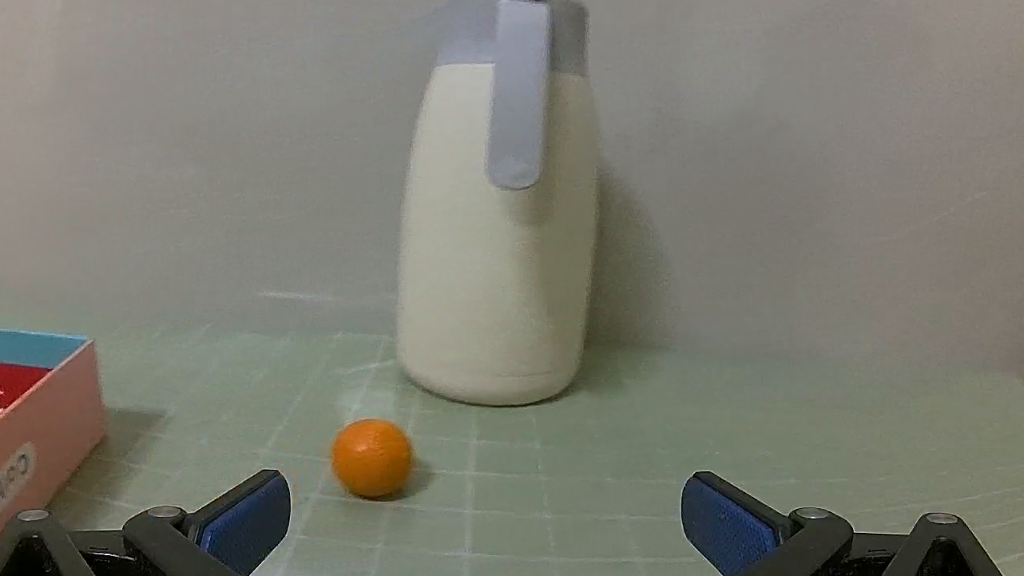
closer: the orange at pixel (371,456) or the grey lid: orange
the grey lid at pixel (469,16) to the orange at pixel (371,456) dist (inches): 10
